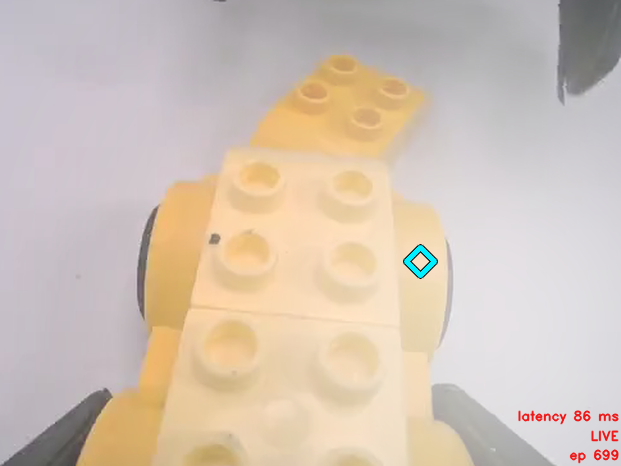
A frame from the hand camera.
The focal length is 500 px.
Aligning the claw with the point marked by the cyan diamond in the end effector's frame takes 3 cm right and 3 cm up.
